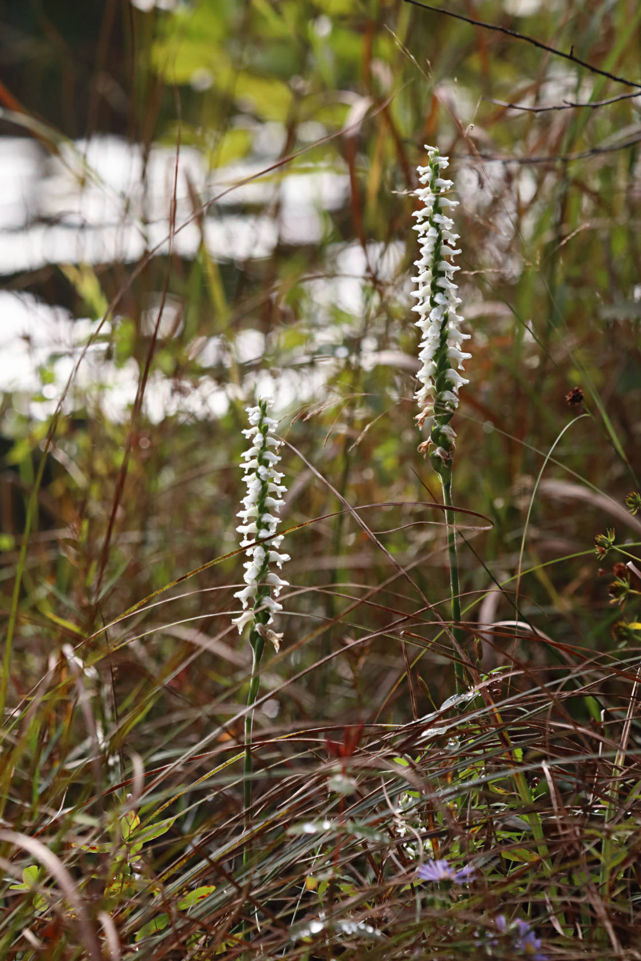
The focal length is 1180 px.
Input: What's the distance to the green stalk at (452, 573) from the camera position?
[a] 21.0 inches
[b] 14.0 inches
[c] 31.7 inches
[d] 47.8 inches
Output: [a]
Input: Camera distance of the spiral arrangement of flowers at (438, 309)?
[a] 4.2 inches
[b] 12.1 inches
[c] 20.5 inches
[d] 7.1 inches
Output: [c]
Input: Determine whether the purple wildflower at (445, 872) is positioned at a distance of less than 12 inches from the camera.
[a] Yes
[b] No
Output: [b]
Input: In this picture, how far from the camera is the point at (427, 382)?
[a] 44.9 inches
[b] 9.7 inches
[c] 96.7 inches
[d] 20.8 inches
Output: [d]
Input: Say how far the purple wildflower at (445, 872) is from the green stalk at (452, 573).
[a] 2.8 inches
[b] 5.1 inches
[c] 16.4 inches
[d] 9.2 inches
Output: [b]
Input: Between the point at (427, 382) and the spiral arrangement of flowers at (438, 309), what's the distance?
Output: 1.3 inches
